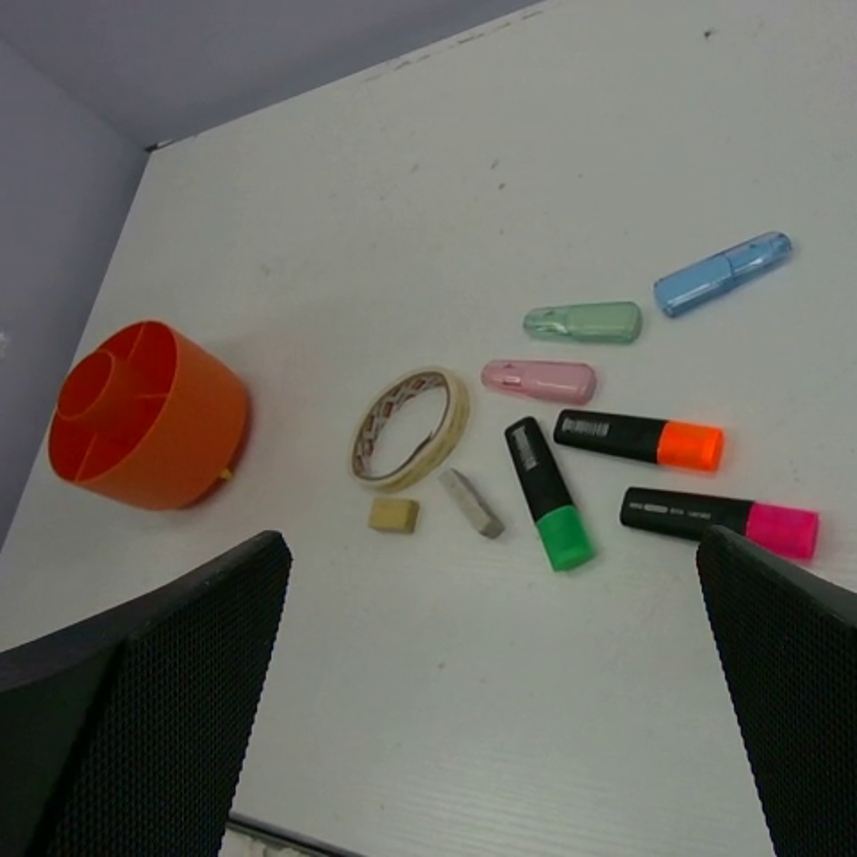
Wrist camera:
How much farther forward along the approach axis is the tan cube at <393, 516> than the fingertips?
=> Approx. 0.189 m.
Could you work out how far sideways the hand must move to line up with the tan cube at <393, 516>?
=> 0.073 m left.
